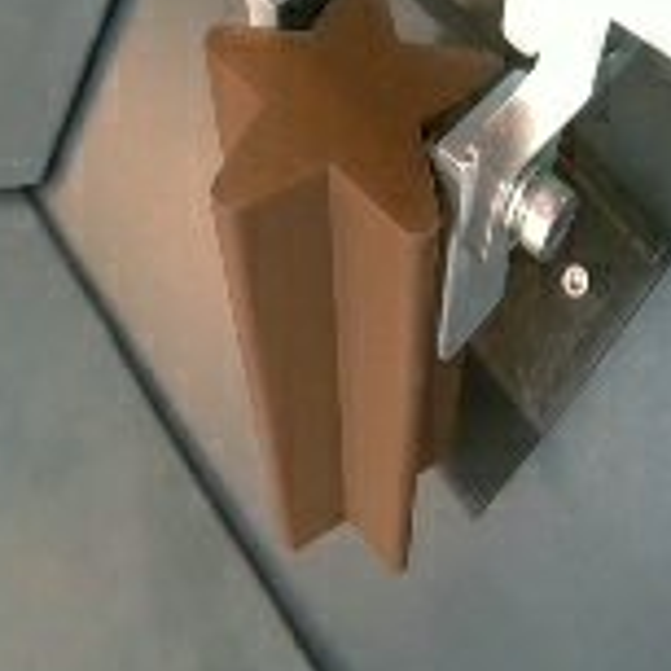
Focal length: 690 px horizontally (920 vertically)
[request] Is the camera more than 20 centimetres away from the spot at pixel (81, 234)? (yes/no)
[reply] yes
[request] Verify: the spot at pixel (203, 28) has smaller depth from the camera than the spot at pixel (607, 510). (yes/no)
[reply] no
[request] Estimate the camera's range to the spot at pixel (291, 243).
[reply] 11 centimetres
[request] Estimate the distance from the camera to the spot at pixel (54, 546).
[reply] 36 centimetres
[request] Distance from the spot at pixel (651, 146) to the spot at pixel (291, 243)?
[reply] 20 centimetres
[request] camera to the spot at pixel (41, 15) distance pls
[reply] 39 centimetres
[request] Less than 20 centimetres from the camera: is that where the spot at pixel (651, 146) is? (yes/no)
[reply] no
